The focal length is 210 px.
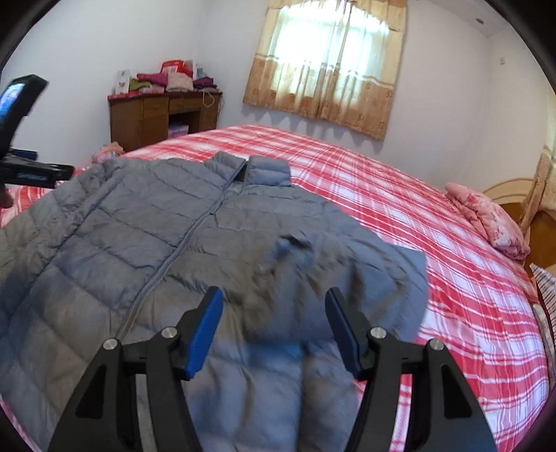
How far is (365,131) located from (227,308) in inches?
84.57

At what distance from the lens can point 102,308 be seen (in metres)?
0.16

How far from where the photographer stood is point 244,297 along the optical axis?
0.641 feet

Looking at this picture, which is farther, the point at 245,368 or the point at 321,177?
the point at 321,177

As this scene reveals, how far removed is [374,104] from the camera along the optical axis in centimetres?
158.2

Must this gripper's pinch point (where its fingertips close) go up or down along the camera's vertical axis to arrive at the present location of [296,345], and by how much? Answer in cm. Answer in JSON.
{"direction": "down", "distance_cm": 5.9}

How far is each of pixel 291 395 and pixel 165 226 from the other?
0.836 ft

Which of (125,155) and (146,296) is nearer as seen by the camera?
(146,296)

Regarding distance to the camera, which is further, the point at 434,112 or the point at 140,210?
the point at 434,112

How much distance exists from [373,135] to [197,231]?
6.857 feet

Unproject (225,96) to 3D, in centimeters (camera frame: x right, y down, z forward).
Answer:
(-55.6, -166.6, 209.1)

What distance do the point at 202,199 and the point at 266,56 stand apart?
88.57 inches

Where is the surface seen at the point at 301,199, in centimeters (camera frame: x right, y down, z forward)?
(5.9, -7.3, 40.8)

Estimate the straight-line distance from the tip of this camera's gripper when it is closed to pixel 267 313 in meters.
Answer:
0.05

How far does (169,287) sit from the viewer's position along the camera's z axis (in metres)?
0.20

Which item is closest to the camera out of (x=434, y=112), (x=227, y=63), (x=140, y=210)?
(x=140, y=210)

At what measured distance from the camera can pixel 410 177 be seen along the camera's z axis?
1.07 meters

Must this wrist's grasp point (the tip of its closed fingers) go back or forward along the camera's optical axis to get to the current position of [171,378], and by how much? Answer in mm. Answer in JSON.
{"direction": "back", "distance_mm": 81}

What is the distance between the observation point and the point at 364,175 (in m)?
0.78

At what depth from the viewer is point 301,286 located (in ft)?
0.59

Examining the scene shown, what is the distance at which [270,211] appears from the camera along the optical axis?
32.9cm

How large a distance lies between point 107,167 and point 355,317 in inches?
18.73

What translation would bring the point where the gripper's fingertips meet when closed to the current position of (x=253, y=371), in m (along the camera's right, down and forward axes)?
(-0.016, 0.071, 0.016)

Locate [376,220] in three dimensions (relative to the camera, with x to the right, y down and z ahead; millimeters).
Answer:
(251, -38, 463)

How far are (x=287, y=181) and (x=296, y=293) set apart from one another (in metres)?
0.33

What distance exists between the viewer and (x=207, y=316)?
0.280 feet

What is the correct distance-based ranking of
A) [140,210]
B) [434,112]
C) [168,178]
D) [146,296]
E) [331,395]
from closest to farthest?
[331,395] < [146,296] < [140,210] < [168,178] < [434,112]
